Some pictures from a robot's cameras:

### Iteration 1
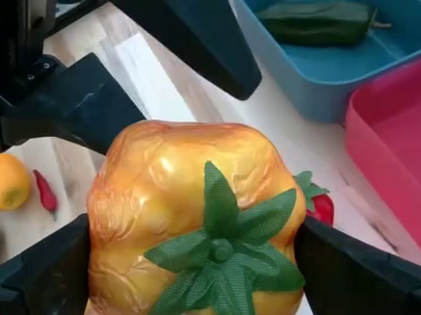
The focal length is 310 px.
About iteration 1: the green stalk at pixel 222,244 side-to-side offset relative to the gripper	Right by 5 mm

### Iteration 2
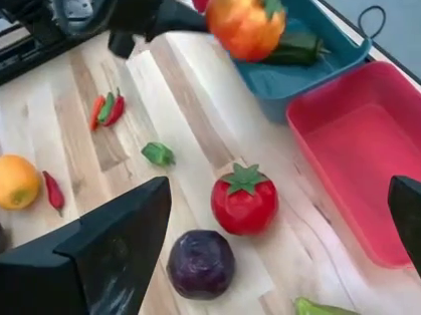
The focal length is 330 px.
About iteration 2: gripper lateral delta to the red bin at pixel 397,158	Right by 150 mm
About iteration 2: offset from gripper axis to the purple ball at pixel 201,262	Left by 56 mm, down by 154 mm

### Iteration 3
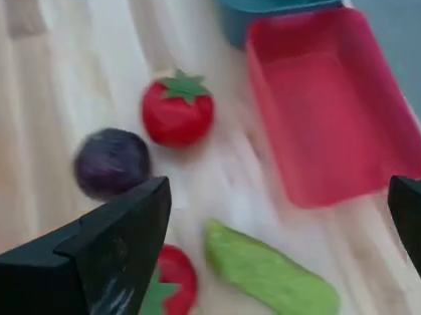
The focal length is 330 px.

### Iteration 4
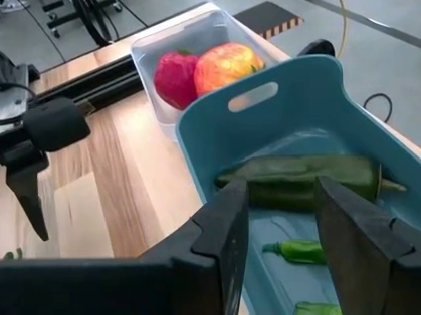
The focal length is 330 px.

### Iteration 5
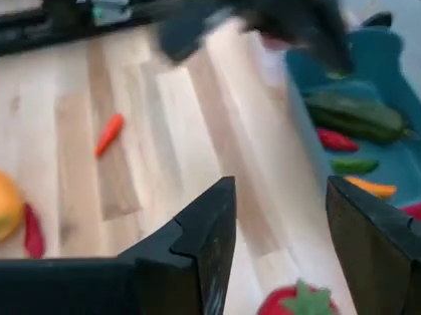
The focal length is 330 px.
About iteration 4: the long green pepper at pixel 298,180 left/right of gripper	Right

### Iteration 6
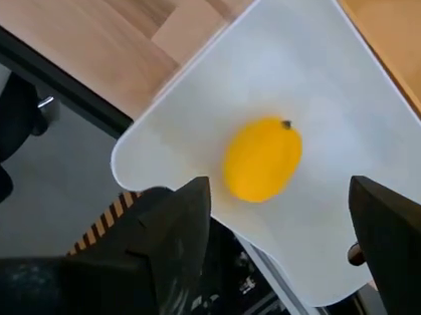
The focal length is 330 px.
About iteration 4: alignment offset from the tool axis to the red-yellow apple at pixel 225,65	Left by 35 mm, up by 11 mm
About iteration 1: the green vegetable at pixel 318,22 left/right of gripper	Right
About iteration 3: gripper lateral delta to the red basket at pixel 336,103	Right by 84 mm
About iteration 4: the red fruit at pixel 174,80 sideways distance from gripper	Left by 91 mm
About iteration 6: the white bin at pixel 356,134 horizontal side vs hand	Right
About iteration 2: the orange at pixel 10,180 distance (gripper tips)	422 mm
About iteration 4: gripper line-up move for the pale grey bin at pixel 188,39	Left by 92 mm, up by 24 mm
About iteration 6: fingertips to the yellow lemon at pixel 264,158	115 mm
